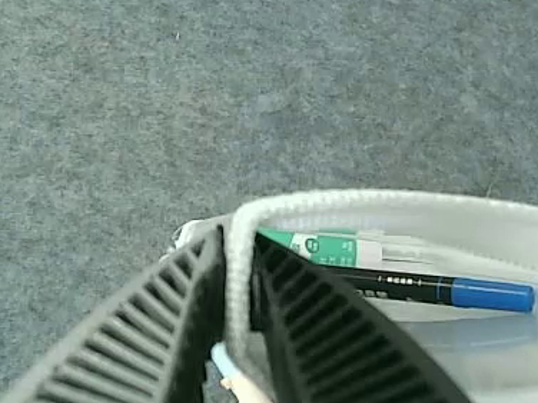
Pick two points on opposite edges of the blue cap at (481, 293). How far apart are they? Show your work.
True size ≈ 2.2 cm
Edges: (451, 291), (533, 298)
Size in pixels = √((533 − 451)² + (298 − 291)²) = 82 px
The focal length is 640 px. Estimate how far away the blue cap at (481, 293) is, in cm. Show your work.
Distance from the camera = focal length × true size / size in pixels = 640 × 2.2 / 82 = 17.2 cm
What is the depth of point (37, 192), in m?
0.321
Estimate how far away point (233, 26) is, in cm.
38.7
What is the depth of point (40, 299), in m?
0.301
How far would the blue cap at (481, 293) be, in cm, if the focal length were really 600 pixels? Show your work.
Distance from the camera = focal length × true size / size in pixels = 600 × 2.2 / 82 = 16.1 cm
